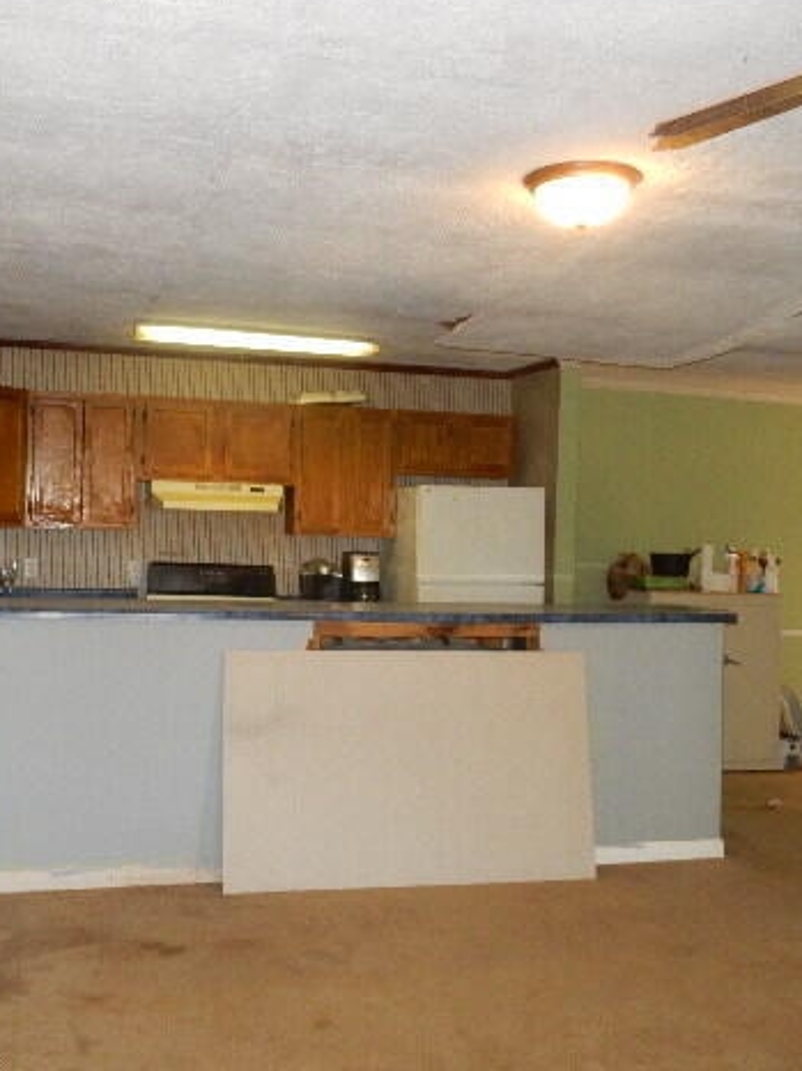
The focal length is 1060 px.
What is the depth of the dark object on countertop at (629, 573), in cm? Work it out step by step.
Endpoints: (624, 552), (624, 599)
Real span ≈ 31.2 cm
Span in pixels = 599 − 552 = 47 px
Distance = focal length × real span ÷ span in pixels = 1060 × 31.2 ÷ 47 = 703.7 cm
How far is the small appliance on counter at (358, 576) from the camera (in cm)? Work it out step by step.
Endpoints: (361, 550), (361, 602)
Real span ≈ 32.3 cm
Span in pixels = 602 − 550 = 52 px
Distance = focal length × real span ÷ span in pixels = 1060 × 32.3 ÷ 52 = 658.4 cm
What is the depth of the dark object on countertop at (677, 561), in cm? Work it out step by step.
Endpoints: (649, 555), (698, 552)
Real span ≈ 32.8 cm
Span in pixels = √((698 − 649)² + (555 − 552)²) = 49 px
Distance = focal length × real span ÷ span in pixels = 1060 × 32.8 ÷ 49 = 709.6 cm
